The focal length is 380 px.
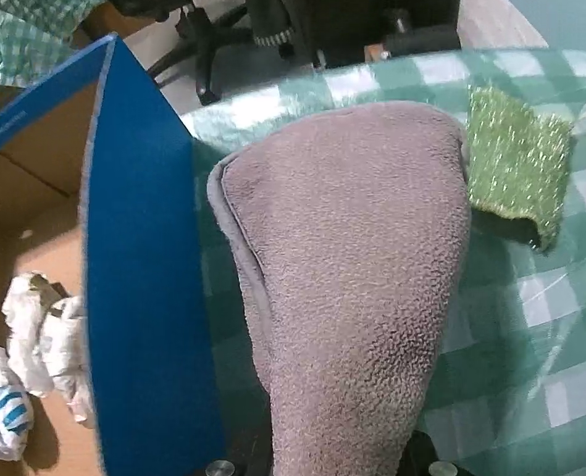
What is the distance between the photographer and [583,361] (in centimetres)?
16.6

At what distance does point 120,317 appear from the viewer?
147 millimetres

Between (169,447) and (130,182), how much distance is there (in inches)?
5.22

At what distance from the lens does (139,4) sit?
90.4 cm

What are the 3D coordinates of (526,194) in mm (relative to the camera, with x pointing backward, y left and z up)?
(-200, -140, 32)

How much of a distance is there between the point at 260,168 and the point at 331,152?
0.033 metres

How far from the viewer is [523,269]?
19.6 cm

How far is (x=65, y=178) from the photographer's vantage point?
0.279 m

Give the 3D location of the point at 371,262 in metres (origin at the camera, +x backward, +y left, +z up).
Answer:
(-0.097, -0.020, -0.006)

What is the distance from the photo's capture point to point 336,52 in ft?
3.743

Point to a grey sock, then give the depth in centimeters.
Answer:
[348, 317], 8.7 centimeters

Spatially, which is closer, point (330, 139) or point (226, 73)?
point (330, 139)

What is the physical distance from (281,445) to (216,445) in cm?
13.7

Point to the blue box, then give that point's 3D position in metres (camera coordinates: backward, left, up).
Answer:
(145, 286), at (-0.177, 0.073, -0.022)

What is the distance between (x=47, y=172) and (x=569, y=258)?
387 millimetres

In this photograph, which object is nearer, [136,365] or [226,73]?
[136,365]

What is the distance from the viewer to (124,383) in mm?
133

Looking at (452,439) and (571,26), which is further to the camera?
(571,26)

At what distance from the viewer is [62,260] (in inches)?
11.07
